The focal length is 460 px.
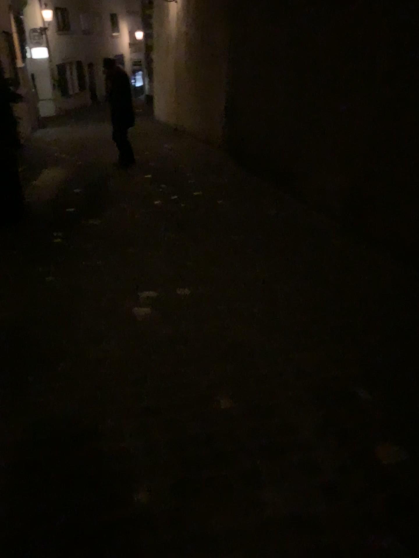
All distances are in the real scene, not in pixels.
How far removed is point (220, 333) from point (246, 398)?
0.57 m

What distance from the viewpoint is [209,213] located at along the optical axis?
4.68 metres

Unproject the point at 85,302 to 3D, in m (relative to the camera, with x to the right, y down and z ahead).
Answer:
(-0.78, 0.19, 2.92)

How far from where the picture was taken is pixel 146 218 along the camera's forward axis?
14.8 feet

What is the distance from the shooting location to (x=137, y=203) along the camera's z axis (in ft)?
16.2

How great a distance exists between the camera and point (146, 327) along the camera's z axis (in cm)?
263

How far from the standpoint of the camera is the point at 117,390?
2.09 metres

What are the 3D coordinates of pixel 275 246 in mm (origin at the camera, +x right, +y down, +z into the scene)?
(535, -215, 3742)

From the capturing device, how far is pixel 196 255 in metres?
3.65

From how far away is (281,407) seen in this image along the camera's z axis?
1978mm

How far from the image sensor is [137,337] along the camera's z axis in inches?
99.3

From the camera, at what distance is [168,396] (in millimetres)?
2051

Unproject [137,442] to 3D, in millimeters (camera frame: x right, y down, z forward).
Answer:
(-273, 653, 1784)

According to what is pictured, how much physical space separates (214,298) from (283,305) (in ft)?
1.45
